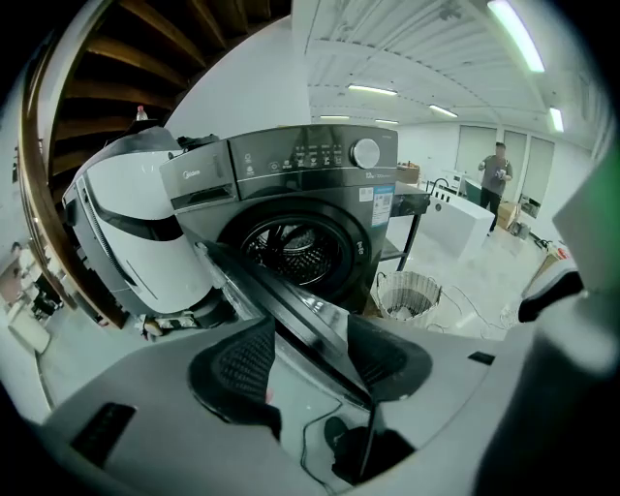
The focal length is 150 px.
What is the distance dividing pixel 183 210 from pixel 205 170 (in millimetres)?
130

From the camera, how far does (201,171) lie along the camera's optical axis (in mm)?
262

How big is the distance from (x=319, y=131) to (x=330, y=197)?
15.0cm

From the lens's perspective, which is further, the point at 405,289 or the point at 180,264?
the point at 405,289

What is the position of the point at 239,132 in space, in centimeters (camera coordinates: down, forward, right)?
(-122.5, 125.8, -77.7)

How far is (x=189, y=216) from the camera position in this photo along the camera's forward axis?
1.036 ft

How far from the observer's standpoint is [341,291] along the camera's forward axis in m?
0.581

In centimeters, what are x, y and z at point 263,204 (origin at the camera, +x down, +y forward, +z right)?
(-9.5, 32.7, -11.4)

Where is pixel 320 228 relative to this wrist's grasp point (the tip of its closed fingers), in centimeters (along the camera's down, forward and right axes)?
(-10.1, 28.5, 1.5)

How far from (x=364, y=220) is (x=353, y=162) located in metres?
0.163

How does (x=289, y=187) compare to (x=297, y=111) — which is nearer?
(x=289, y=187)

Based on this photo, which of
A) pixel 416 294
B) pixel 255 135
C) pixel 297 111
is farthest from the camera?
pixel 297 111

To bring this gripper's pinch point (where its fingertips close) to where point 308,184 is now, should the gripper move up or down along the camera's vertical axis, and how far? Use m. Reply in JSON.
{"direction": "up", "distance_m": 0.191}

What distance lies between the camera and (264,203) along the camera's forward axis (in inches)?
12.84

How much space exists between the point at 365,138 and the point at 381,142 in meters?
0.044

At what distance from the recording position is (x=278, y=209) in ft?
1.116

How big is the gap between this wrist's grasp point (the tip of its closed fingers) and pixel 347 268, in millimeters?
427

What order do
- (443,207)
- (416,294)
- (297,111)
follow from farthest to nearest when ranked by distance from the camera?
(443,207)
(297,111)
(416,294)

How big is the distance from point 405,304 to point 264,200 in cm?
126.4

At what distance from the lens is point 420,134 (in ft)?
13.017

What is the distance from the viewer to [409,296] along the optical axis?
99.2 cm

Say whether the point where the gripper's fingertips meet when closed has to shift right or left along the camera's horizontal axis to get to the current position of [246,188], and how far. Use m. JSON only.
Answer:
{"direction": "left", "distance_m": 0.154}

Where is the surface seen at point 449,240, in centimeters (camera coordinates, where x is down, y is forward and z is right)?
(-6.9, 168.6, 200.6)

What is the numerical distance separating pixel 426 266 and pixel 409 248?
0.813 m

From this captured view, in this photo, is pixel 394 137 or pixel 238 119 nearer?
pixel 394 137

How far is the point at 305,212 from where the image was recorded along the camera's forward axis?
14.02 inches

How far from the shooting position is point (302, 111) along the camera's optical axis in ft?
4.705
